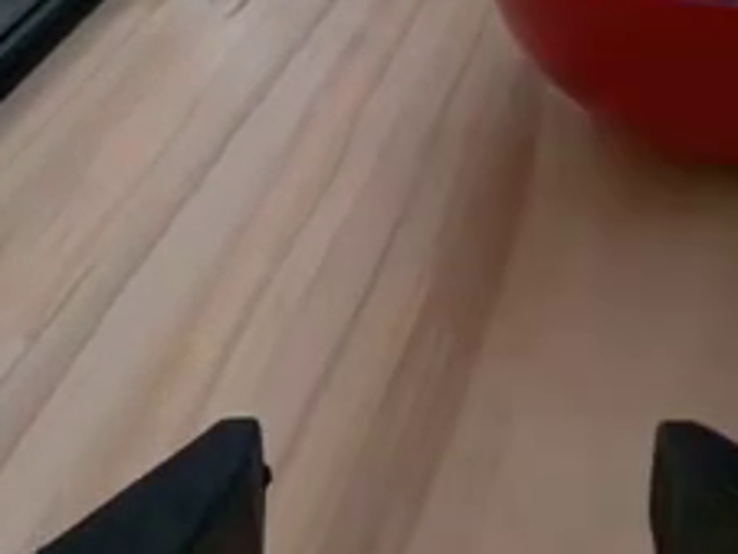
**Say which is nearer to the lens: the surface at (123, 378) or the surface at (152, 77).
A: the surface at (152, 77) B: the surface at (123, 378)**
B: the surface at (123, 378)

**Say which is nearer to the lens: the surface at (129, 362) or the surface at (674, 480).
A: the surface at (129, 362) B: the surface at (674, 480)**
B: the surface at (674, 480)

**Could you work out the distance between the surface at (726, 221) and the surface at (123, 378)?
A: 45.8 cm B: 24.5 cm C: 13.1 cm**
B: 24.5 cm

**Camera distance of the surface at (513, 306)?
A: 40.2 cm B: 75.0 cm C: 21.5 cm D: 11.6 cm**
A: 40.2 cm

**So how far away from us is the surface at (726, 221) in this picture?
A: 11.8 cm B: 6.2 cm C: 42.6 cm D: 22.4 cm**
C: 42.6 cm

